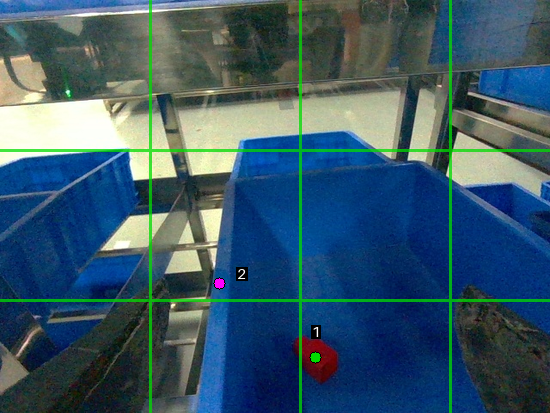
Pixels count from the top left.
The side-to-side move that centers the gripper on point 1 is 3 centimetres right.
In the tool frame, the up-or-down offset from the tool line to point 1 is 29 centimetres down.
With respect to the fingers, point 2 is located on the left.
